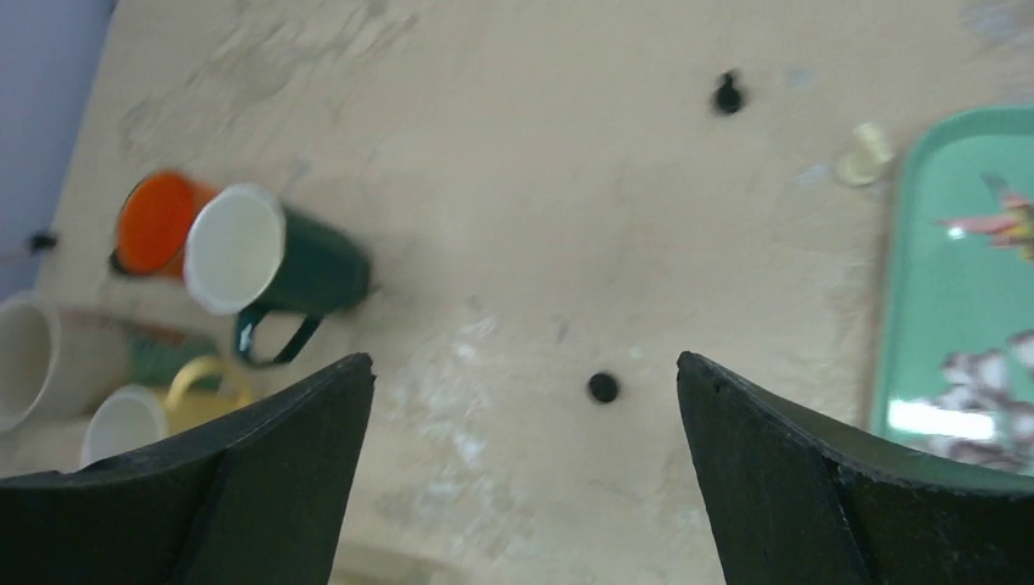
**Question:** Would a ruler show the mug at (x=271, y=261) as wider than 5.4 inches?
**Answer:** nope

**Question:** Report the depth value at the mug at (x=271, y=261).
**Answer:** 13.5 inches

